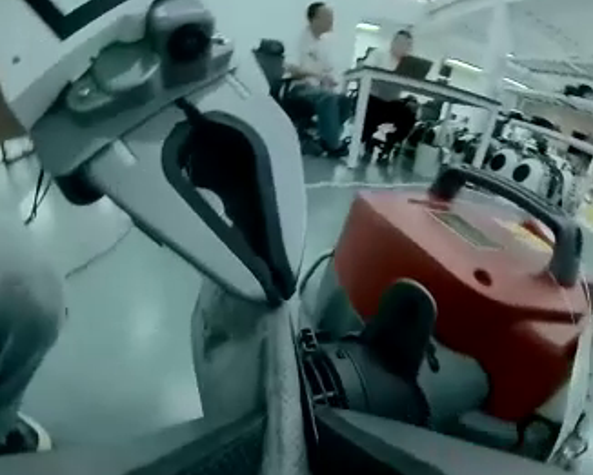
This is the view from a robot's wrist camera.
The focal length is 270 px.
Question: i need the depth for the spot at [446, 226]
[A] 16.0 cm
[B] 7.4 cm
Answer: A

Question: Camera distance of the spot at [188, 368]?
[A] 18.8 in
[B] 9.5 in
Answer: A

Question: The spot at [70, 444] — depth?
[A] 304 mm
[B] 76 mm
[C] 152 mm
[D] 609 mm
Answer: A

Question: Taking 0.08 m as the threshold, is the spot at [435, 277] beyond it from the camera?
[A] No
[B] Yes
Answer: B

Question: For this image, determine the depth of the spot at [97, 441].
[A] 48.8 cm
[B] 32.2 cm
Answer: B

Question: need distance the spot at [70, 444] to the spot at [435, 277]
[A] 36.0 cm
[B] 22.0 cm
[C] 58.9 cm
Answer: C

